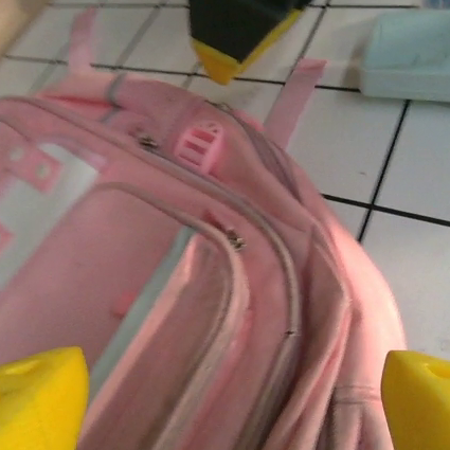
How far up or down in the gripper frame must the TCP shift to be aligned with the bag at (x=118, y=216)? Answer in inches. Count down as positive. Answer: 1.6
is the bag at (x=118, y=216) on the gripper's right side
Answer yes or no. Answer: No
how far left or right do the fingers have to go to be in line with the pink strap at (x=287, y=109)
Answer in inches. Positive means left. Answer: -1.8
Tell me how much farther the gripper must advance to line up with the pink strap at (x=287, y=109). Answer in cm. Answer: 28.0
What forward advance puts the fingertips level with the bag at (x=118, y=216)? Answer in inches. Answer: 6.4
